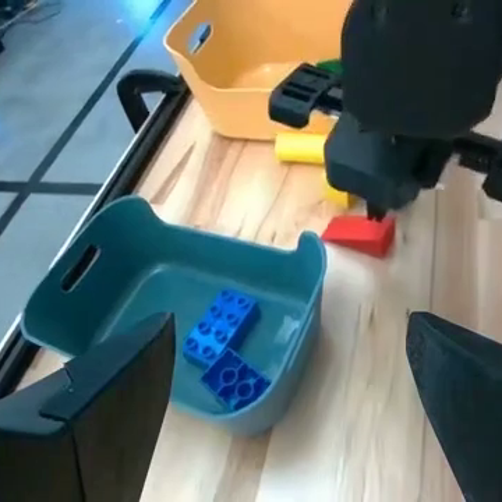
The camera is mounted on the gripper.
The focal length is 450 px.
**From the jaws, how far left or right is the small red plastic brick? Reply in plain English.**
82 millimeters right to line up with the small red plastic brick.

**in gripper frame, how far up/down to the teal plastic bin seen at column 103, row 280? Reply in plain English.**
For the arm to point straight at the teal plastic bin seen at column 103, row 280, its up/down shift in the gripper's frame is 102 millimeters down.

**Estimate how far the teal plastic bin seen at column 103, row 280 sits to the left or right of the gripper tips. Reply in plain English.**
About 143 millimeters left.

